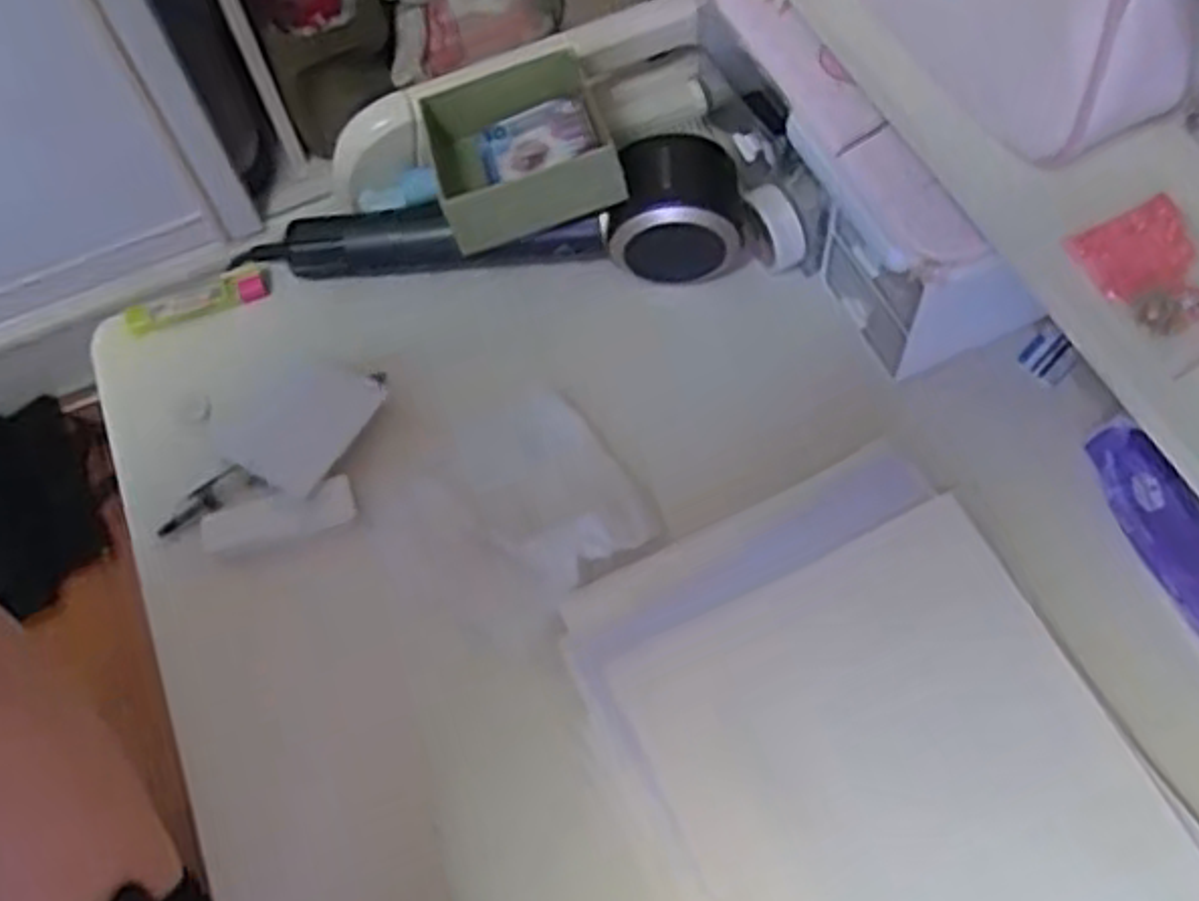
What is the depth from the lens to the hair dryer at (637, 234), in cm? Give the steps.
Edges: (241, 259), (746, 256)
Actual span across the view ~ 29.2 cm
Apparent span = sqrt((746 - 241)**2 + (259 - 256)**2) = 505 px
Focal length ~ 1120 px
Depth = focal length * actual span / apparent span = 1120 * 29.2 / 505 = 64.8 cm
